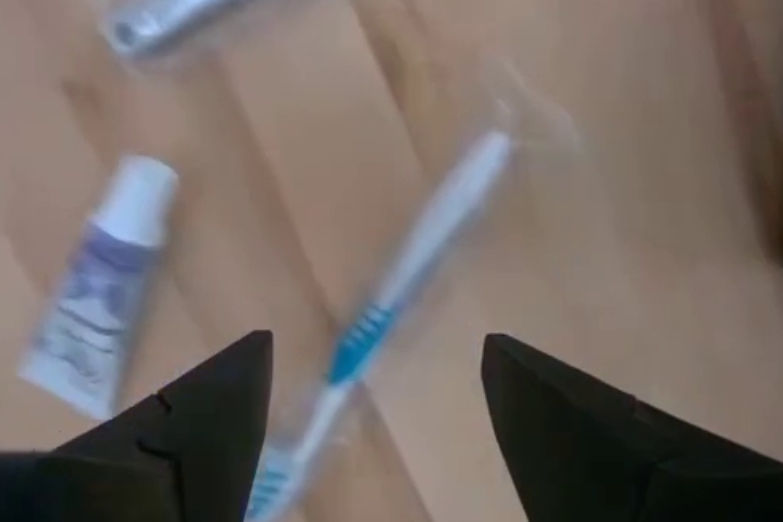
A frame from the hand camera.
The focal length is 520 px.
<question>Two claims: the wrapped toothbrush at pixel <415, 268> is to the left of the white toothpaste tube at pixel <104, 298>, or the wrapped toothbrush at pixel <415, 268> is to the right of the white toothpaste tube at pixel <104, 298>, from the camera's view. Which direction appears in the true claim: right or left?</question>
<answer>right</answer>
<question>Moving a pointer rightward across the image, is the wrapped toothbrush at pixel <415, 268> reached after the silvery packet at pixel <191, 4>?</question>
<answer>yes</answer>
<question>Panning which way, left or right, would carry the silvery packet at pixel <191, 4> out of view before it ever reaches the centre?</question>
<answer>right</answer>
